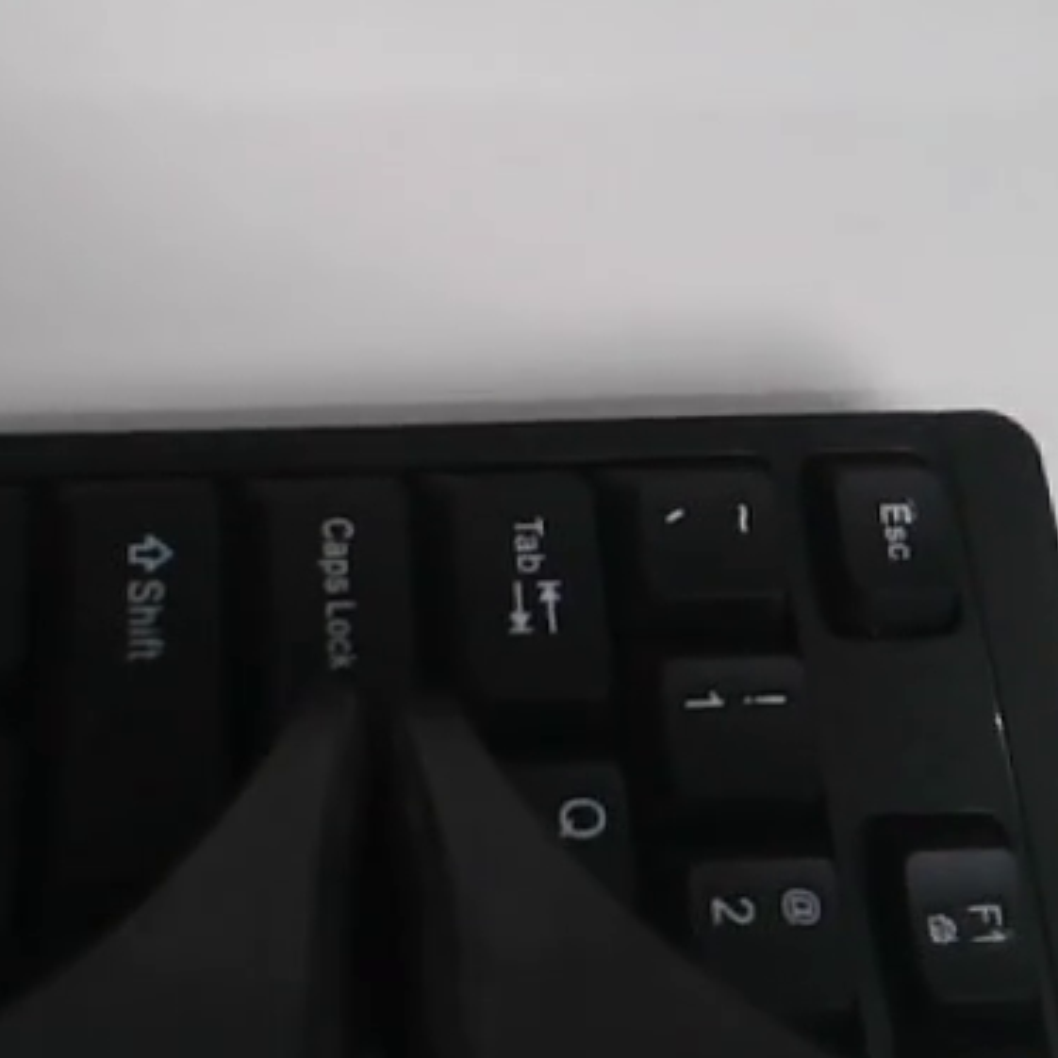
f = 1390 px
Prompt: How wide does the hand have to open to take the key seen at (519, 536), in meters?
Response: 0.015 m

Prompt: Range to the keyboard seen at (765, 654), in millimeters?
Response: 138 mm

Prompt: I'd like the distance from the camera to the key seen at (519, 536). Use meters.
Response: 0.140 m

